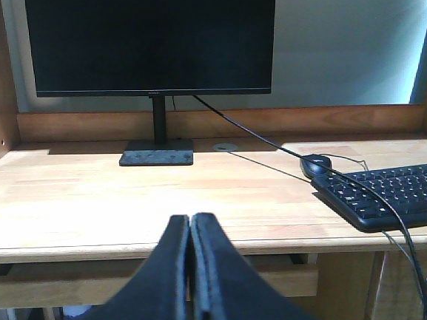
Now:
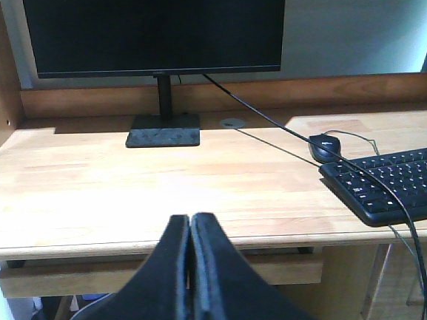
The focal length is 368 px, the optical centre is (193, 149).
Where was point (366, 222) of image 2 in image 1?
[359, 227]
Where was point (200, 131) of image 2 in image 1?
[194, 154]
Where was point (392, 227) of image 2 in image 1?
[386, 233]
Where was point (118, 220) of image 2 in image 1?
[109, 226]
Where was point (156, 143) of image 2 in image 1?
[149, 162]
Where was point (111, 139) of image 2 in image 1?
[105, 159]
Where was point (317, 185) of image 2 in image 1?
[310, 197]
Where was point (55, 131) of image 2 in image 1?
[49, 152]
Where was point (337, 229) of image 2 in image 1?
[331, 234]
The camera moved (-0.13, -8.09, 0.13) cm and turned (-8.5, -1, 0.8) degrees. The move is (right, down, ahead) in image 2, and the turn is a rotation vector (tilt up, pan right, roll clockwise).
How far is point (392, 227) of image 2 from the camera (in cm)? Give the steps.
Same point in image 1: (386, 233)
Lens distortion: small
Without the rotation = (386, 233) rotated by (8.5, 1, -0.8) degrees = (391, 175)
Shift in y = 175 - 227 = -52 px
Pixels from centre = 175 - 149 = 26 px
Depth = (focal length * move down - pixels from centre * move ahead) / shift = (368 * (-8.09) - 26 * 0.13) / (-52) = (-2977.12 - 3.38) / (-52) = -2980.5 / (-52) = 57.3 cm
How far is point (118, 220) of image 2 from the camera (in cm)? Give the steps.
Same point in image 1: (109, 226)
Lens distortion: small
Without the rotation = (109, 226) rotated by (8.5, 1, -0.8) degrees = (118, 171)
Shift in y = 171 - 220 = -49 px
Pixels from centre = 171 - 149 = 22 px
Depth = (focal length * move down - pixels from centre * move ahead) / shift = (368 * (-8.09) - 22 * 0.13) / (-49) = (-2977.12 - 2.86) / (-49) = -2979.98 / (-49) = 60.8 cm
